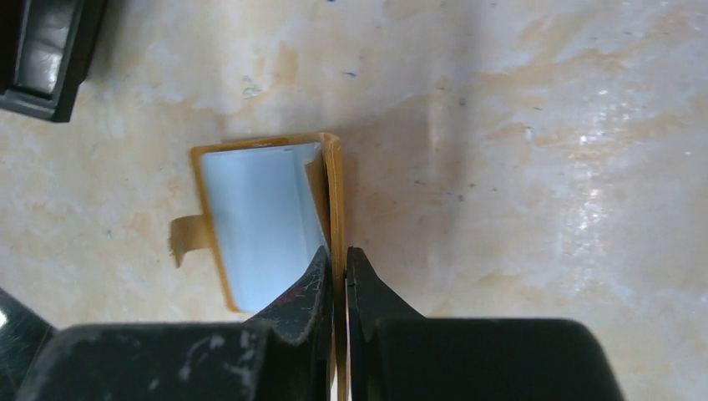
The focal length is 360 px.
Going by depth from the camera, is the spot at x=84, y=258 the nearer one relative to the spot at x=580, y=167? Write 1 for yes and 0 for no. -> 0
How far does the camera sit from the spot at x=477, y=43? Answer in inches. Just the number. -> 5.8
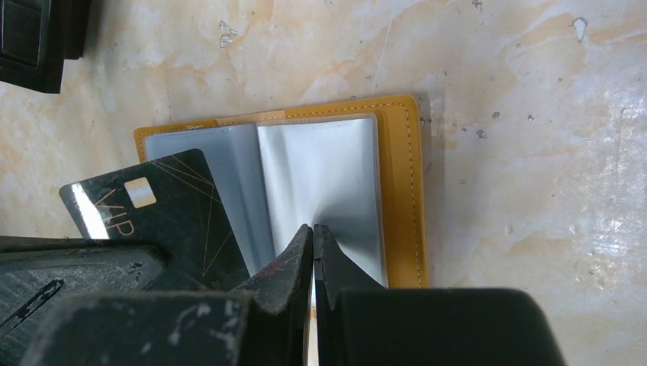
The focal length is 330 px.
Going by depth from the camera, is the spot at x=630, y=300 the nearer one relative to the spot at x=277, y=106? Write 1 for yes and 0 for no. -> 1
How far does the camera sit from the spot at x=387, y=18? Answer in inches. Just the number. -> 4.8
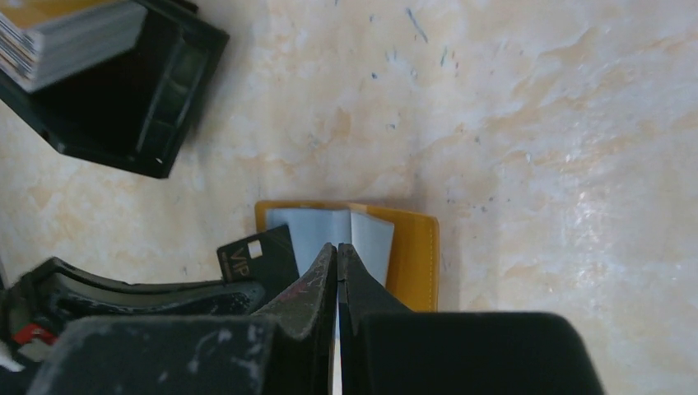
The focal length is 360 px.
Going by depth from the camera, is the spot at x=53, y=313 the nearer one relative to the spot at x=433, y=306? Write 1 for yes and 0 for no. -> 1
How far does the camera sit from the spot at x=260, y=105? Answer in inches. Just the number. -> 10.3
